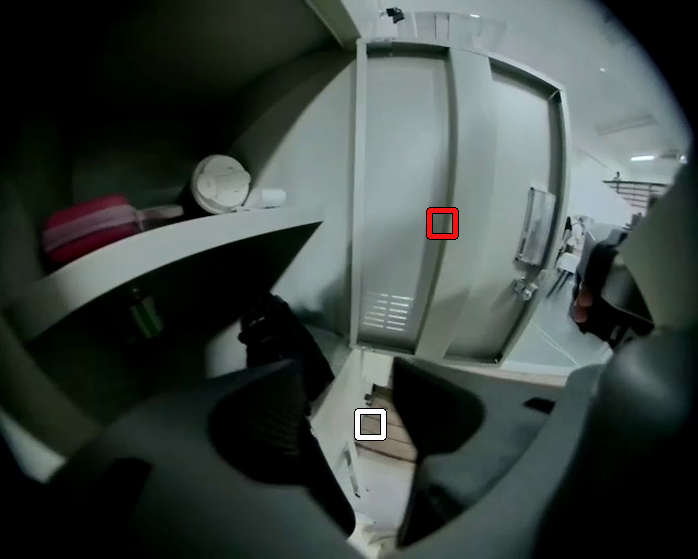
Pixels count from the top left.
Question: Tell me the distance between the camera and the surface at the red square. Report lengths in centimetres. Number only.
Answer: 16.0

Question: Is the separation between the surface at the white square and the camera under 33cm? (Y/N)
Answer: N

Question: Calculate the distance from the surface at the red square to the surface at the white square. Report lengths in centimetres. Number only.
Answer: 113.8

